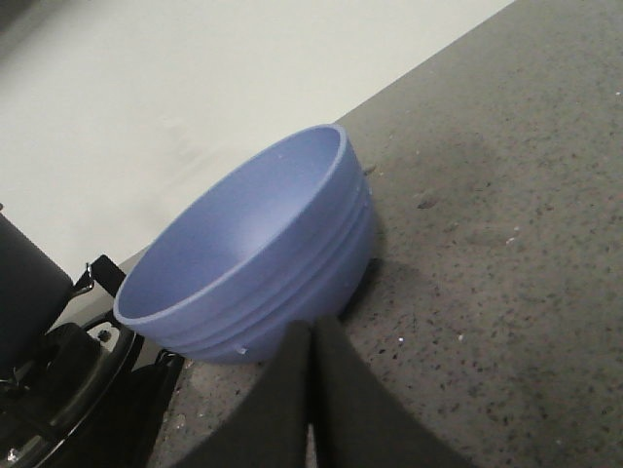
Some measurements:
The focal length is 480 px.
Operator: The point at x=592, y=320 and the point at x=406, y=64: which one is nearer to the camera? Return JSON.
Robot: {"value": "point at x=592, y=320"}
Operator: The point at x=137, y=282 and the point at x=275, y=132: which one is nearer to the camera? Return JSON.
Robot: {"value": "point at x=137, y=282"}
Operator: The point at x=488, y=275 and the point at x=305, y=385: which one is nearer to the camera? Return JSON.
Robot: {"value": "point at x=305, y=385"}
Operator: How far is it from the point at x=115, y=122 over to the point at x=275, y=132? In cm, please. Return JSON.
Robot: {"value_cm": 19.2}
